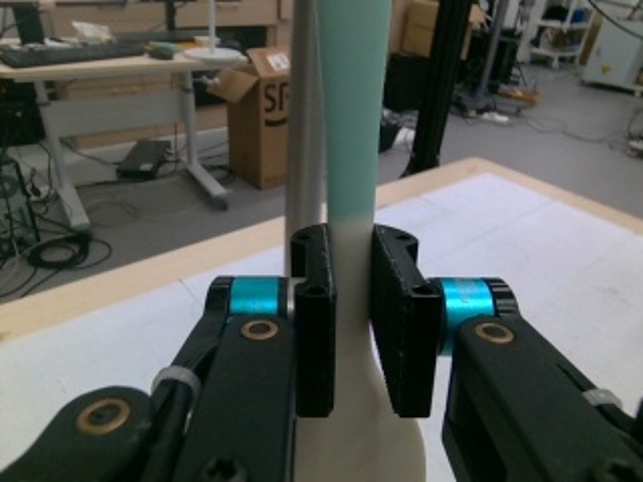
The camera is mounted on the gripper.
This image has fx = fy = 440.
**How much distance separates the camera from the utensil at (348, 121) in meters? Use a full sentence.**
The estimated depth of the utensil at (348, 121) from the camera is 0.09 m.

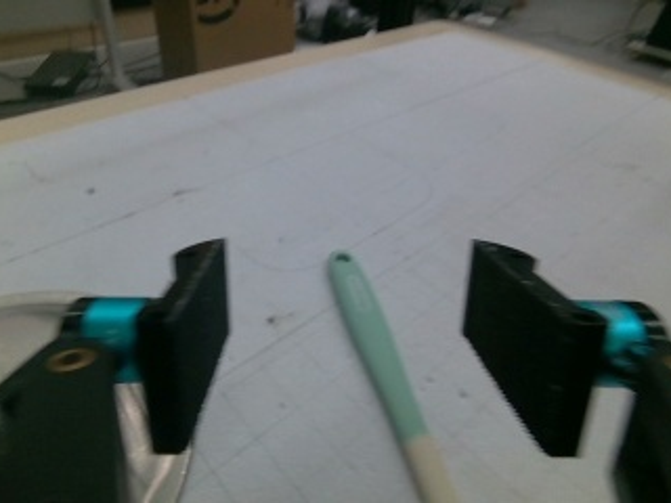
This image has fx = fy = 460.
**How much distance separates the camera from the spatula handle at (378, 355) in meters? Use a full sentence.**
The estimated depth of the spatula handle at (378, 355) from the camera is 0.20 m.

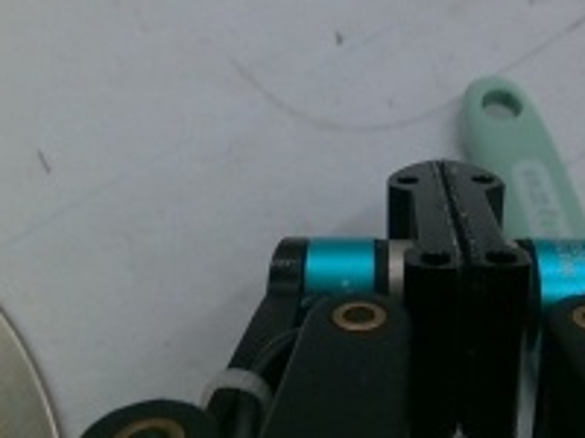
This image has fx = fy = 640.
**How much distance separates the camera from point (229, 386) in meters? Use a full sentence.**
The estimated depth of point (229, 386) from the camera is 0.06 m.

